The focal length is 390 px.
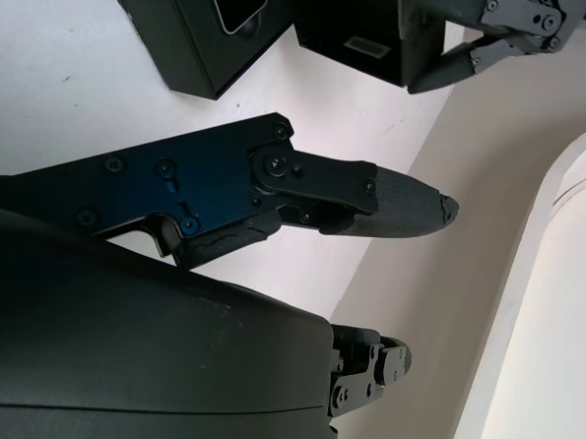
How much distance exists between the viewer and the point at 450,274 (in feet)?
2.45

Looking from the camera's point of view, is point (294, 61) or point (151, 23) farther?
point (294, 61)

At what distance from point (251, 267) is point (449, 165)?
640 millimetres

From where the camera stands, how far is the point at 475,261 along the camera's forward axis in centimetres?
74.4

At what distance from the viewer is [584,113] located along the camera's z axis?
2.663 ft

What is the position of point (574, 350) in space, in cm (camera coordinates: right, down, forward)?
(47.8, 22.3, 63.8)

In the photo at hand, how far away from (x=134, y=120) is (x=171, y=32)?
0.06 m

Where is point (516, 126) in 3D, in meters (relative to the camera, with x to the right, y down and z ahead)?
(0.503, -0.209, 0.854)

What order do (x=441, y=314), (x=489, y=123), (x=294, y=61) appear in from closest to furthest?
(x=294, y=61), (x=441, y=314), (x=489, y=123)

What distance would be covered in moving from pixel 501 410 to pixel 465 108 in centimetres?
65.8

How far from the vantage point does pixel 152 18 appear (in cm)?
18.1

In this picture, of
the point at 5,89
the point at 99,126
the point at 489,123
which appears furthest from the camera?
the point at 489,123

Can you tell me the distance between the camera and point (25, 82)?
168 millimetres

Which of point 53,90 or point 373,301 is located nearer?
point 53,90

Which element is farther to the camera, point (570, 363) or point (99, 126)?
point (570, 363)

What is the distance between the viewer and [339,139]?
42.6cm

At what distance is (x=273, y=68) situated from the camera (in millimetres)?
294

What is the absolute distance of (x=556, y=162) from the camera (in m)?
0.67

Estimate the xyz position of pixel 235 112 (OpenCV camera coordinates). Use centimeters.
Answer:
(-4.1, -7.6, 27.7)

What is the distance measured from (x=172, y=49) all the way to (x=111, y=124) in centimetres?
5.1

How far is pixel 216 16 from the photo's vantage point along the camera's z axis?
18.9cm

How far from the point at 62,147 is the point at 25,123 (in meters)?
0.02

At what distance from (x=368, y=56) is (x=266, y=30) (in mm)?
74
